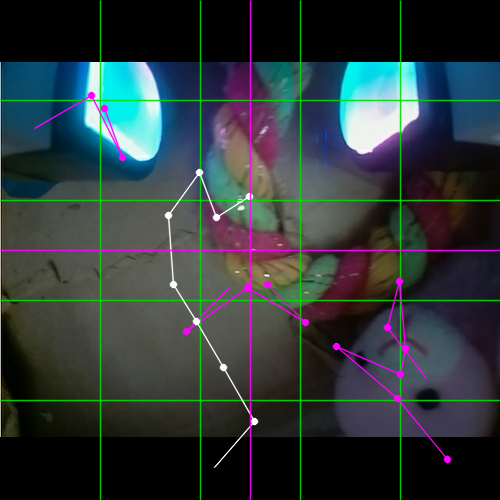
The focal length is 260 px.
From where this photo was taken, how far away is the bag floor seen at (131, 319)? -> It's 8.4 centimetres away.
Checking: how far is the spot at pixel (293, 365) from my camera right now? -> 8.9 centimetres.
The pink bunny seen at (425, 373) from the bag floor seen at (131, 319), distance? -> Close to 8.4 centimetres.
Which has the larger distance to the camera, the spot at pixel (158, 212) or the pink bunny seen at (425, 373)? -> The spot at pixel (158, 212) lies farther out.
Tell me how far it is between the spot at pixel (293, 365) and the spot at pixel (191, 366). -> Straight line: 3.5 centimetres.
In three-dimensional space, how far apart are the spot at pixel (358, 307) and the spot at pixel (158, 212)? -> Estimated: 6.6 centimetres.
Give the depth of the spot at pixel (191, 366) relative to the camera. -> The camera is 8.8 centimetres from the spot at pixel (191, 366).
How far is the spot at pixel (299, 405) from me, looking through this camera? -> 9.1 centimetres from the camera.
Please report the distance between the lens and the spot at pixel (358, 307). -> Its depth is about 6.9 centimetres.
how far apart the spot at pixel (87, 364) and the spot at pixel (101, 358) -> Somewhere around 0.6 centimetres.
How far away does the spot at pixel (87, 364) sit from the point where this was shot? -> The depth is 8.4 centimetres.
